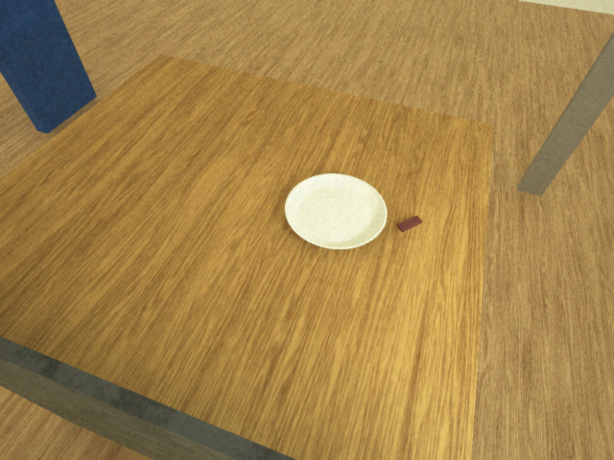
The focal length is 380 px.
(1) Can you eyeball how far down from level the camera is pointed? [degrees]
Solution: 51
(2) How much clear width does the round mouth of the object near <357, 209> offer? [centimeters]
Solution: 22.0
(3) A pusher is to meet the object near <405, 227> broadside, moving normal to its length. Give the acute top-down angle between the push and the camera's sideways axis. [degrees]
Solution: 58
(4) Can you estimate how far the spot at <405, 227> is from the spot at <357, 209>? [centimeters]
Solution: 11.5
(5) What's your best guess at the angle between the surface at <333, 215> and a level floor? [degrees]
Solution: 0
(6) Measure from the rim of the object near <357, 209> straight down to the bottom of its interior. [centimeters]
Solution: 1.6
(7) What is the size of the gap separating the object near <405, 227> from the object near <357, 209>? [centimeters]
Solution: 2.8
